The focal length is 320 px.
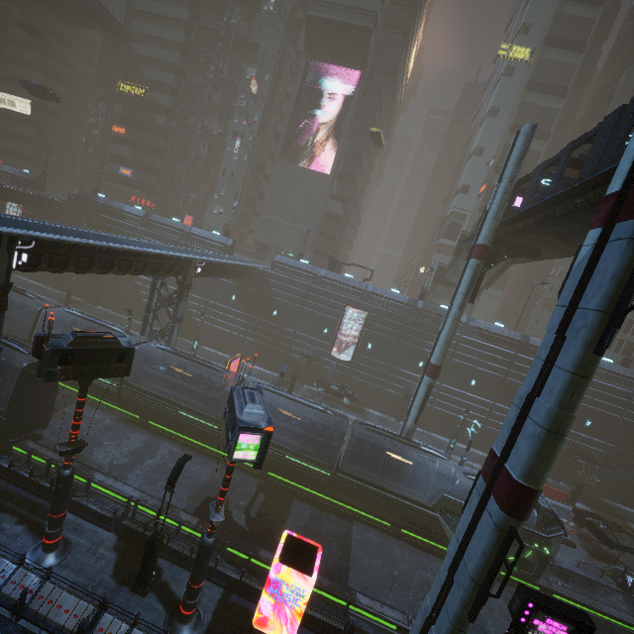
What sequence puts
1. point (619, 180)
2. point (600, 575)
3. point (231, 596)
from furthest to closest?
1. point (600, 575)
2. point (231, 596)
3. point (619, 180)

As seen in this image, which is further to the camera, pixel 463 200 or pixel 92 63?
pixel 92 63

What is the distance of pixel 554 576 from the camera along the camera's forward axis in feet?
71.0

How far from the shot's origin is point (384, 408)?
3788 centimetres

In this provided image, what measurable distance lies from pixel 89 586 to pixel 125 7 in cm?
7277

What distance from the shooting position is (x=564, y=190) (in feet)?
47.5

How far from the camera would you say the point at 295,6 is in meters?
47.3

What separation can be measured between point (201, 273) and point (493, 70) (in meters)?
70.1

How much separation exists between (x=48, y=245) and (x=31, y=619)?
45.8 ft

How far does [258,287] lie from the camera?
3894 cm

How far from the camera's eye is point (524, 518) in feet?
31.0

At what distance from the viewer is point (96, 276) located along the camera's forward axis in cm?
4116

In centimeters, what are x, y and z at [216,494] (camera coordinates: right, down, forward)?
(-632, 1118, 1994)

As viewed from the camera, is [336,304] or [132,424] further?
[336,304]

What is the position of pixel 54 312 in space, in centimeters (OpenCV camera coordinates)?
(-2083, -35, 2520)

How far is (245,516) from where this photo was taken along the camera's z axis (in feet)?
62.4

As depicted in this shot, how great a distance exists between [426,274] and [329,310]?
2869 centimetres

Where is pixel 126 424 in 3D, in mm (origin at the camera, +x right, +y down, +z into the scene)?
(-14212, 8010, 23625)

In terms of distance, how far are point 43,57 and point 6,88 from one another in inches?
358

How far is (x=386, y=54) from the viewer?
46375mm

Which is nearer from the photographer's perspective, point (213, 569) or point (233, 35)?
point (213, 569)

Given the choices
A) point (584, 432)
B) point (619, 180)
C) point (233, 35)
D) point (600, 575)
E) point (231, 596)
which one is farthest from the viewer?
point (233, 35)

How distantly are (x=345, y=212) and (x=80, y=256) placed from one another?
3949cm
